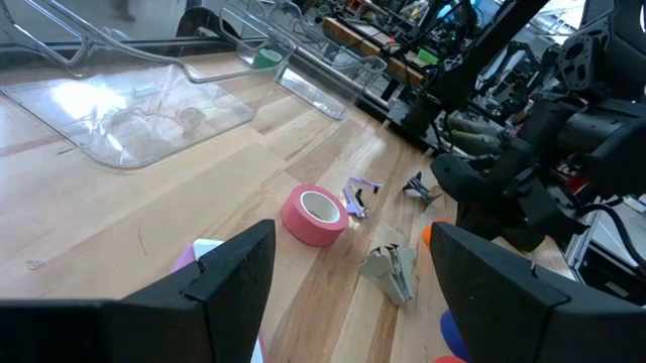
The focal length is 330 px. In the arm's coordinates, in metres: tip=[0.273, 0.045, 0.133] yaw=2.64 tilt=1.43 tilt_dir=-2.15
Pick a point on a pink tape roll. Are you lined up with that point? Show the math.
Pink tape roll: at (315, 215)
Spot straight below the gripper: below the image
Error right in the image ~ 0.036 m
Error up in the image ~ 0.184 m
Image right, in the arm's axes = (cos(yaw), sin(yaw)) = (cos(2.64), sin(2.64)) = (-0.877, 0.481)
Image up, in the arm's axes = (-sin(yaw), cos(yaw)) = (-0.481, -0.877)
Move = error right * image right + error up * image up = 0.036 * (-0.877, 0.481) + 0.184 * (-0.481, -0.877) = (-0.120, -0.144) m
New position = tip + move = (0.273, 0.045) + (-0.120, -0.144) = (0.153, -0.099) m
Distance to move = sqrt((-0.120)**2 + (-0.144)**2) = 0.187 m
Lined up (within 0.02 m)? 0.187 >= 0.02, so no
